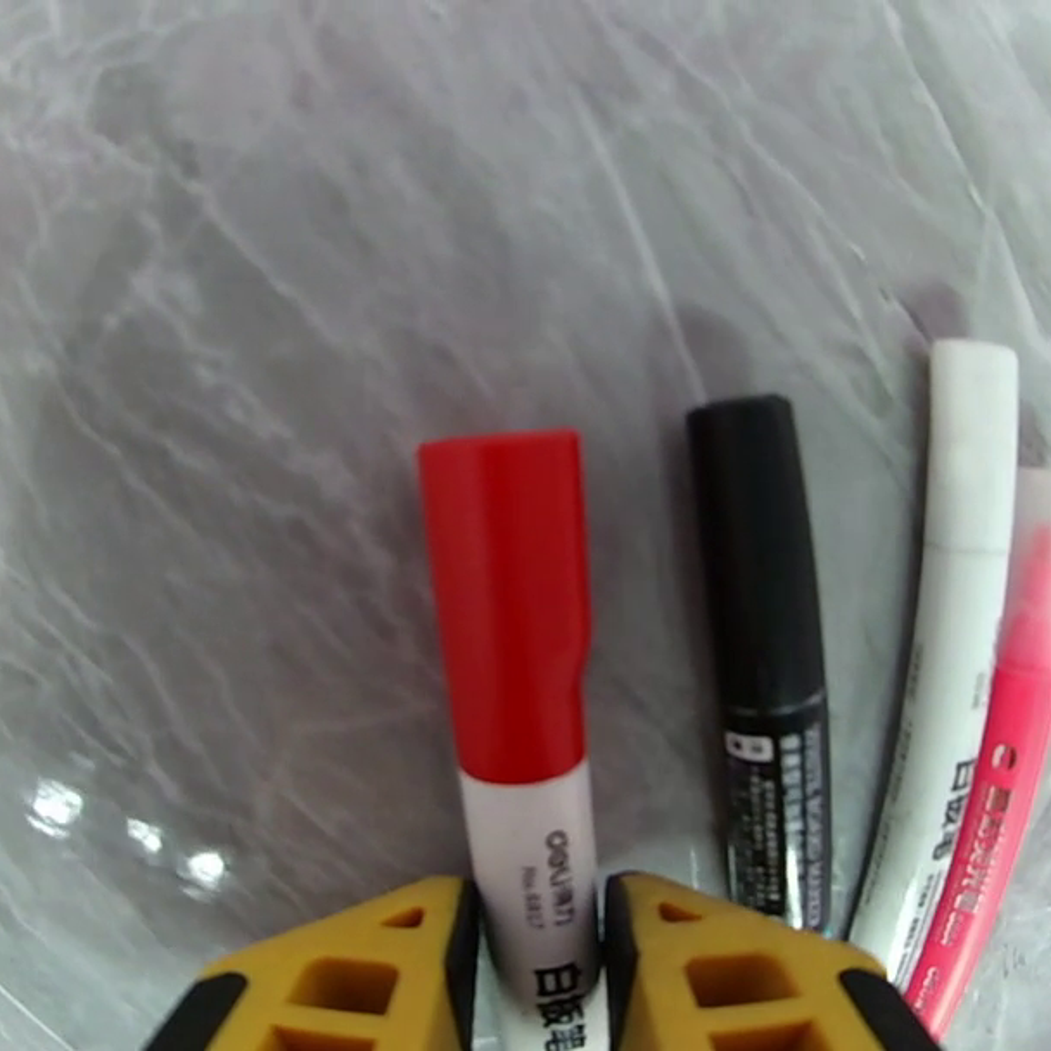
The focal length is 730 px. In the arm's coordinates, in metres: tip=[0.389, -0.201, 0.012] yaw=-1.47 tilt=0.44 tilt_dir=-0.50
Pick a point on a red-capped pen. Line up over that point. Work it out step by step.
Red-capped pen: at (528, 815)
Where the gripper would land: (565, 899)
Offset right in the image ≈ -0.007 m
Offset up in the image ≈ 0.020 m
Image right, in the arm's axes = (cos(yaw), sin(yaw)) = (cos(-1.47), sin(-1.47)) = (0.101, -0.995)
Image up, in the arm's axes = (-sin(yaw), cos(yaw)) = (0.995, 0.101)
Move = offset right × image right + offset up × image up = -0.007 × (0.101, -0.995) + 0.020 × (0.995, 0.101) = (0.019, 0.009) m
Target = tip + move = (0.389, -0.201) + (0.019, 0.009) = (0.408, -0.192) m
Length of the move = √(0.019² + 0.009²) = 0.021 m
Lined up already (within 0.02 m)? 0.021 ≥ 0.02, so no
